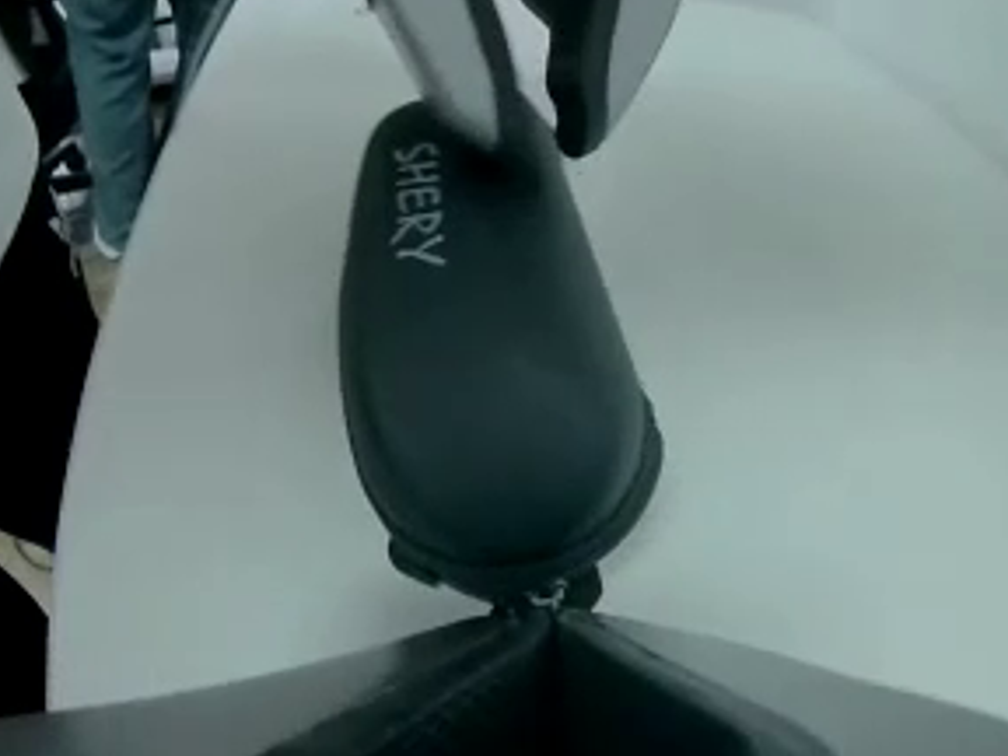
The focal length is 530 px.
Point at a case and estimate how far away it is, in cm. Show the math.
Position in the image: (477, 344)
Edges: (345, 409), (613, 309)
Apparent span = sqrt((613 - 345)^2 + (409 - 309)^2) = 286 px
Physical span: about 6.9 cm
Distance = focal length * physical span / apparent span = 530 * 6.9 / 286 = 12.8 cm
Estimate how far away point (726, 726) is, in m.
0.06
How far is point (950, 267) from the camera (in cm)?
26.0
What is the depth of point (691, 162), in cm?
27.7
